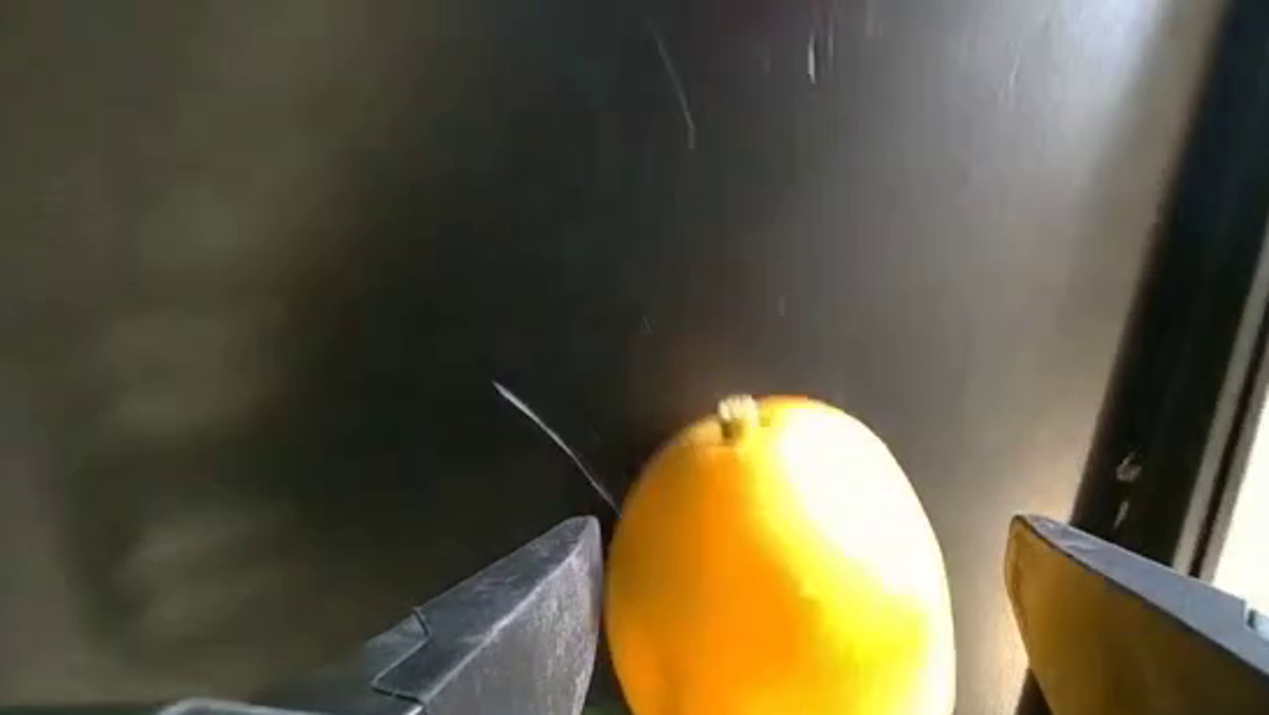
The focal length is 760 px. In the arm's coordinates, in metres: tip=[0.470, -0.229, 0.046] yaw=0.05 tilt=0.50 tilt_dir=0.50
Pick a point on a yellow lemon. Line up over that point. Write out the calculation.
Yellow lemon: pixel (776, 593)
Going straight down, the gripper lands at: (807, 541)
Error right in the picture ≈ -0.005 m
Error up in the picture ≈ -0.008 m
Picture right, in the arm's axes = (cos(yaw), sin(yaw)) = (cos(0.05), sin(0.05)) = (0.999, 0.050)
Picture up, in the arm's axes = (-sin(yaw), cos(yaw)) = (-0.050, 0.999)
Move = error right × picture right + error up × picture up = -0.005 × (0.999, 0.050) + (-0.008) × (-0.050, 0.999) = (-0.005, -0.008) m
Target = tip + move = (0.470, -0.229) + (-0.005, -0.008) = (0.465, -0.237) m
Length of the move = √((-0.005)² + (-0.008)²) = 0.009 m
Lined up already (within 0.02 m)? 0.009 < 0.02, so yes
